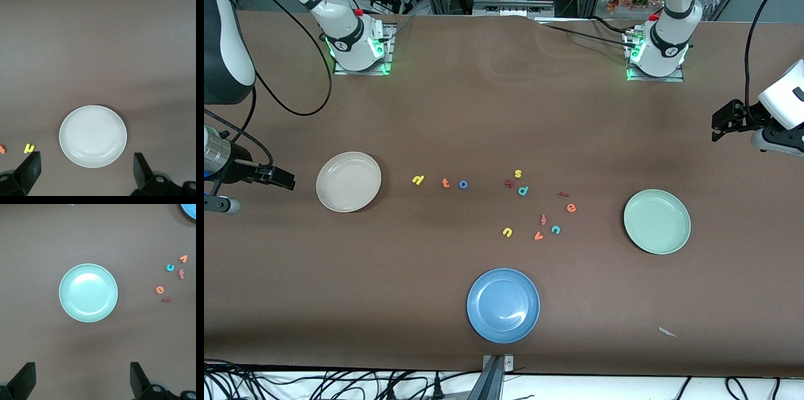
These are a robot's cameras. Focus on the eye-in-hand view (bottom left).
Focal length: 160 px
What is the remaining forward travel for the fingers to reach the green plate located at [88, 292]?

40.1 cm

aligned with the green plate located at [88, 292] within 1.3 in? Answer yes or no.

no

